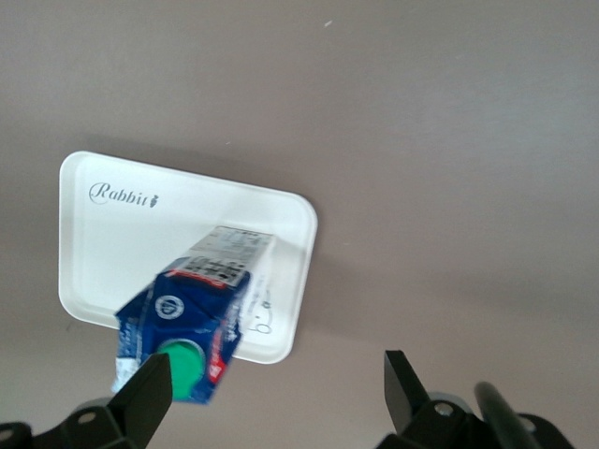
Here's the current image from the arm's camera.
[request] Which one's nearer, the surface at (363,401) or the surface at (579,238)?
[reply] The surface at (579,238) sits closer.
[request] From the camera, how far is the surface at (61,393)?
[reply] Close to 50.9 cm.
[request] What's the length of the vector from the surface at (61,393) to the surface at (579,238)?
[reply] Approximately 68.8 cm.
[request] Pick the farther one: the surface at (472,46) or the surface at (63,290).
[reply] The surface at (63,290) is further away.
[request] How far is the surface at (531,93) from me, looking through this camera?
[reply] Around 35.4 cm.
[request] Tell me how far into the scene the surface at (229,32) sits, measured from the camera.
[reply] Roughly 37.1 cm from the viewpoint.
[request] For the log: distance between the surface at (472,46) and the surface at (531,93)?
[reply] About 7.5 cm, straight-line.
